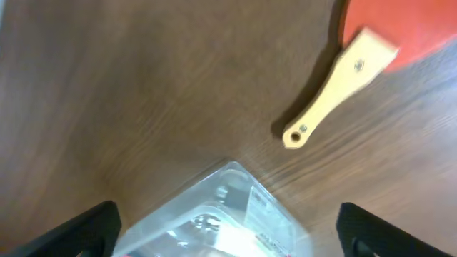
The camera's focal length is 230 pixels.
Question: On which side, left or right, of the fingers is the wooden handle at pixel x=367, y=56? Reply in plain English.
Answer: It's right for the wooden handle.

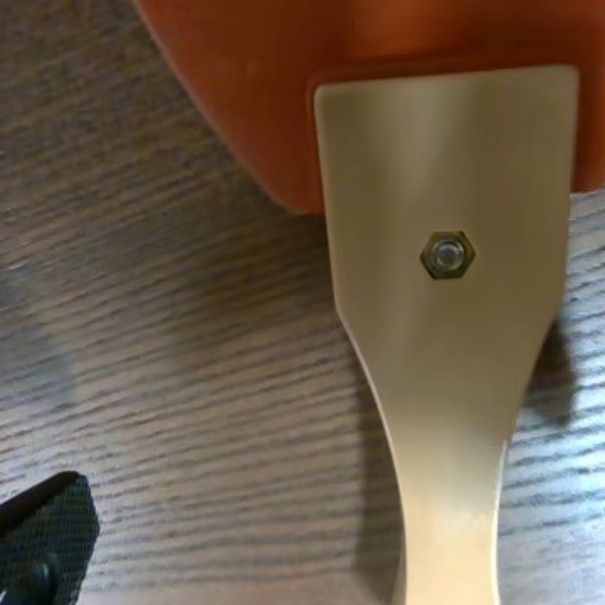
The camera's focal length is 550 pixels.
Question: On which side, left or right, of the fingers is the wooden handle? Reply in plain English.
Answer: It's right for the wooden handle.

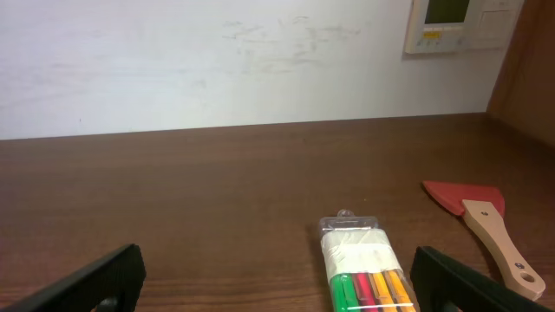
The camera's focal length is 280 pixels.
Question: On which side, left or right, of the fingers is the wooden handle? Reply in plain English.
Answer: It's right for the wooden handle.

